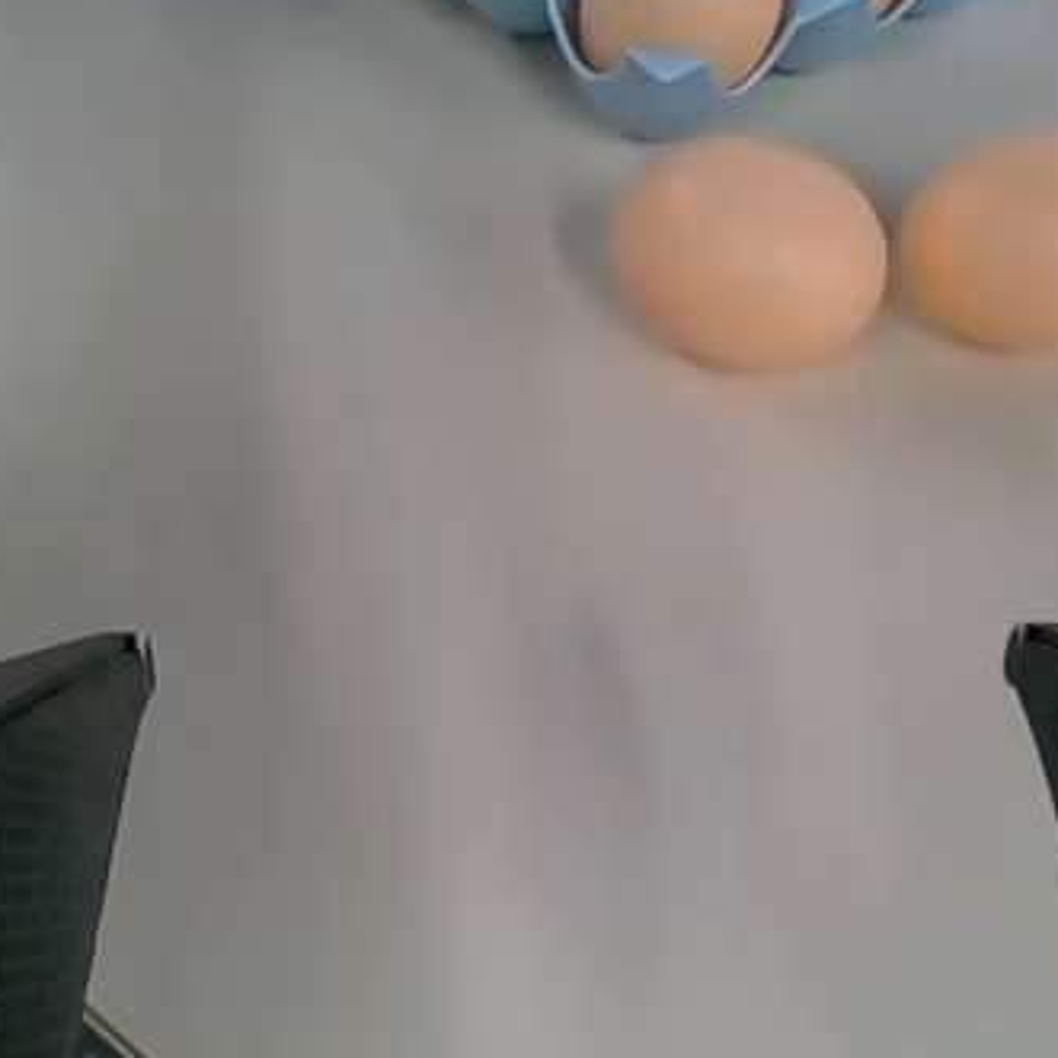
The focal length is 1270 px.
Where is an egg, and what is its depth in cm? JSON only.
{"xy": [746, 244], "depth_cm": 22.6}
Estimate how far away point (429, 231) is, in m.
0.266
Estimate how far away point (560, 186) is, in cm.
27.2
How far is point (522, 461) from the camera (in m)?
0.232
